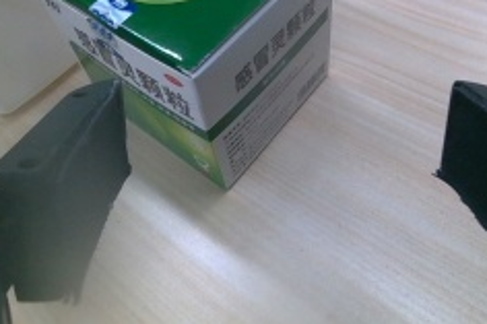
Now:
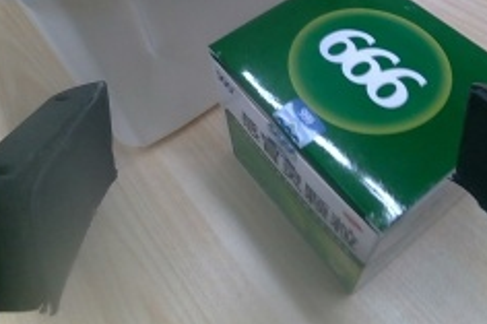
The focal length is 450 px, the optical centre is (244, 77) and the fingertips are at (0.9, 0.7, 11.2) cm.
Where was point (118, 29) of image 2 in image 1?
out of view
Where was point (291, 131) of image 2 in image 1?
[106, 17]
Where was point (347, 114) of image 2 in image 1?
out of view
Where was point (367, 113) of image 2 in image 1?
out of view
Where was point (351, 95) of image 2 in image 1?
out of view
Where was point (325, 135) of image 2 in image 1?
[137, 12]
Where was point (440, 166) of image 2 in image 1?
[242, 12]
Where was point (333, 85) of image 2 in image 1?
out of view
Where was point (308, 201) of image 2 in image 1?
[148, 91]
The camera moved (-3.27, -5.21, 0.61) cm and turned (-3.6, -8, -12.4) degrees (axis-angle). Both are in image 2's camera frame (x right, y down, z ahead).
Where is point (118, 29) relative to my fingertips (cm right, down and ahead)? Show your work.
In image 1: out of view, so can't triangulate
Depth by eye ≈ 15.8 cm
Right of the camera = (x - centre x) × depth / focal length = (118 - 244) × 15.8 / 450 = -4.4 cm
Down from the camera = (y - centre y) × depth / focal length = (29 - 77) × 15.8 / 450 = -1.7 cm
From the fingertips = (right, down, depth) - fingertips = (-4.4, -1.7, 15.8) - (0.9, 0.7, 11.2) = (-5.3, -2.4, 4.6) cm
If I closed now, would that point be between the fingertips? no
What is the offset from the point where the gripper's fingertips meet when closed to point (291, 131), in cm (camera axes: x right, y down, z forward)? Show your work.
In image 1: (106, 17)
Lens distortion: small
With the camera's turn undone = (106, 17) rotated by (3.6, 8, 12.4) degrees = (189, -31)
Disparity in y = -31 - 131 = -162 px
Pixels from centre = -31 - 77 = -108 px
Depth = (focal length × move down - pixels from centre × move ahead) / disparity = (450 × (-5.21) - (-108) × 0.61) / (-162) = (-2344.5 - (-65.88)) / (-162) = -2278.62 / (-162) = 14.1 cm
Right of the camera = (x - centre x) × depth / focal length = (291 - 244) × 14.1 / 450 = 1.5 cm
Down from the camera = (y - centre y) × depth / focal length = (131 - 77) × 14.1 / 450 = 1.7 cm
From the fingertips = (right, down, depth) - fingertips = (1.5, 1.7, 14.1) - (0.9, 0.7, 11.2) = (0.6, 1.0, 2.9) cm
If I closed now, would that point be between the fingertips? no
